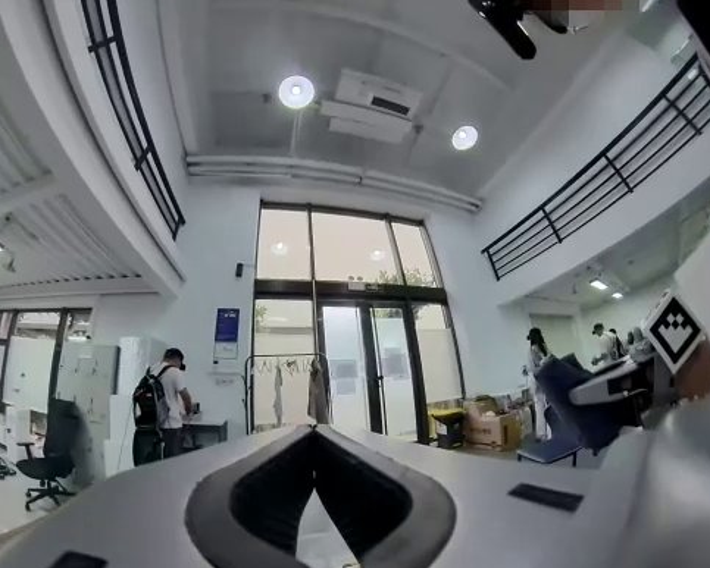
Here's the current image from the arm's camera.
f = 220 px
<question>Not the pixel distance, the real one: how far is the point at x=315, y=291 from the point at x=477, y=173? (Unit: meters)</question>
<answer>4.696 m</answer>
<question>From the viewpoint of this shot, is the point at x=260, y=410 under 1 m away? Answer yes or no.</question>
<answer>no</answer>
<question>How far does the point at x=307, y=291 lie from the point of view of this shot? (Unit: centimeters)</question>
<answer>327.5 cm</answer>
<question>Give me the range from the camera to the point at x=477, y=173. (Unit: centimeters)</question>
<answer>491.6 cm</answer>
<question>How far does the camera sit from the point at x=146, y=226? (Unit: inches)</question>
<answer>62.5 in</answer>
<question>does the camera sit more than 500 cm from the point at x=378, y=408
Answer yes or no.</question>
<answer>no</answer>
